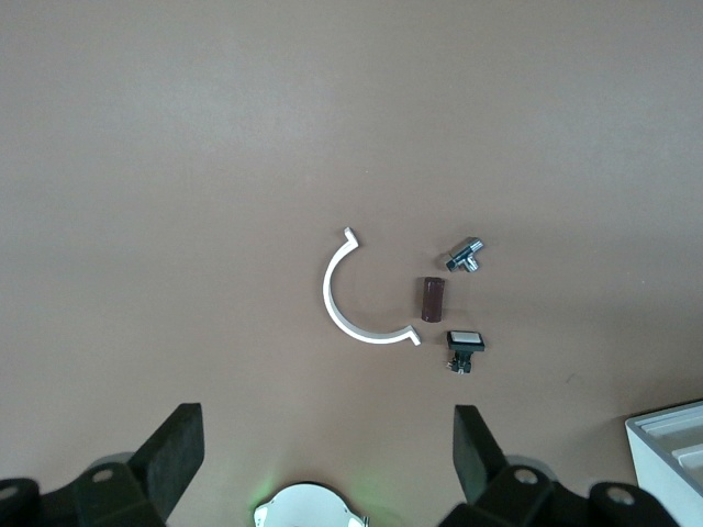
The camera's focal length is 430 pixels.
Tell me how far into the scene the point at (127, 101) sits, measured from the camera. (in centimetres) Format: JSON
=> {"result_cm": 58.2}
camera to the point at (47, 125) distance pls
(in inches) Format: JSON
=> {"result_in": 23.4}
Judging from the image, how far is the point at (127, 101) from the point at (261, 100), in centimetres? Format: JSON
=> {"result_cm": 18.8}
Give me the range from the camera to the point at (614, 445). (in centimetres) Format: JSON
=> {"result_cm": 67.6}
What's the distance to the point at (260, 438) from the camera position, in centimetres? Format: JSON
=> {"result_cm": 70.5}
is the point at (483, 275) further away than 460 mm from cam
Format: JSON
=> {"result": true}
